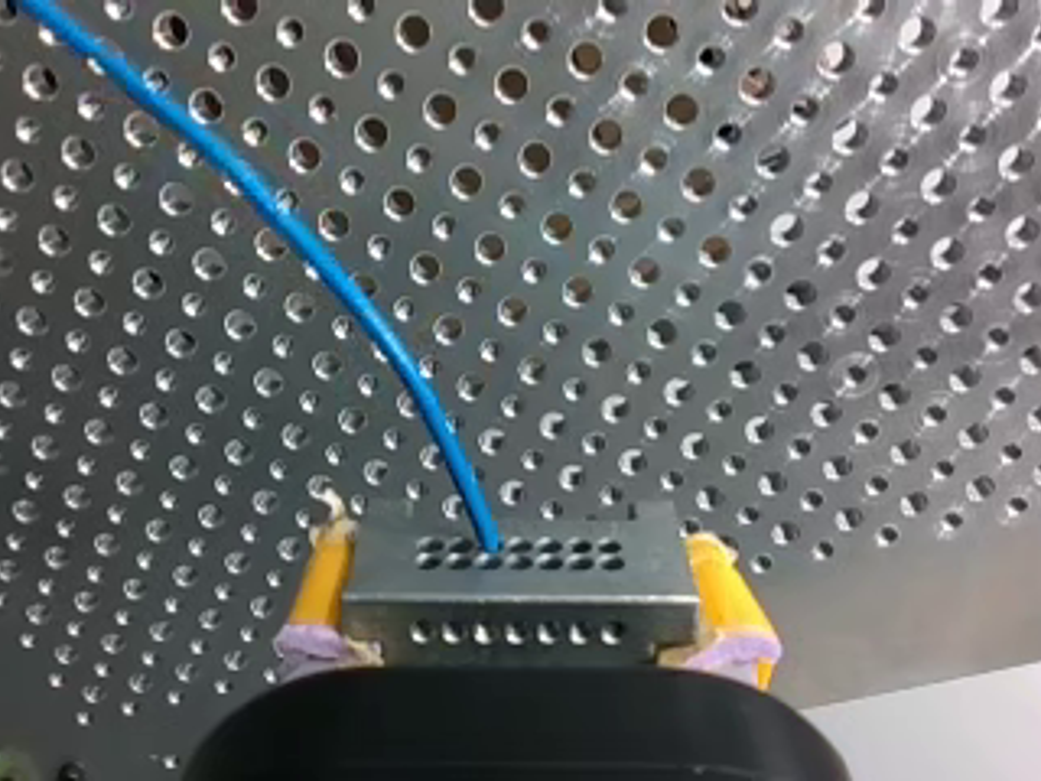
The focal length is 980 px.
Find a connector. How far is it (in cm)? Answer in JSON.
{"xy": [522, 603], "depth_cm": 11.1}
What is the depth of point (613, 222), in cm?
27.3
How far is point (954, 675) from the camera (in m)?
0.344
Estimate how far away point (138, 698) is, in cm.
37.1
